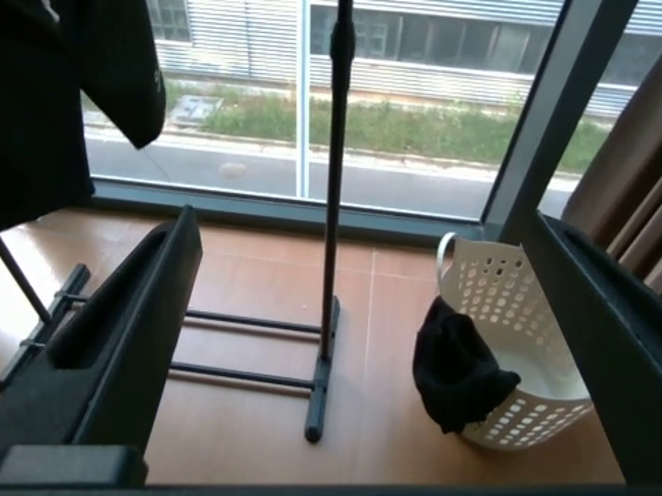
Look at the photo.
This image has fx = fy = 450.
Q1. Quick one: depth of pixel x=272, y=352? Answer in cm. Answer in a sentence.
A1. In this image, the depth of pixel x=272, y=352 is roughly 105.6 cm.

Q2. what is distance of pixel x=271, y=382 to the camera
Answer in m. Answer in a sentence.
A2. The estimated depth of pixel x=271, y=382 from the camera is 0.987 m.

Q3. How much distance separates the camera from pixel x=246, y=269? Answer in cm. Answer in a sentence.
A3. Pixel x=246, y=269 is at a depth of 123.4 cm.

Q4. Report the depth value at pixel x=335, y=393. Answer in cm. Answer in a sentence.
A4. The distance from the camera to pixel x=335, y=393 is 99.4 cm.

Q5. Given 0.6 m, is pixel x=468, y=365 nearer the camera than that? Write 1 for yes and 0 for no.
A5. 0

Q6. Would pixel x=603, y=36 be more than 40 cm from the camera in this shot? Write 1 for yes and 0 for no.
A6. 1

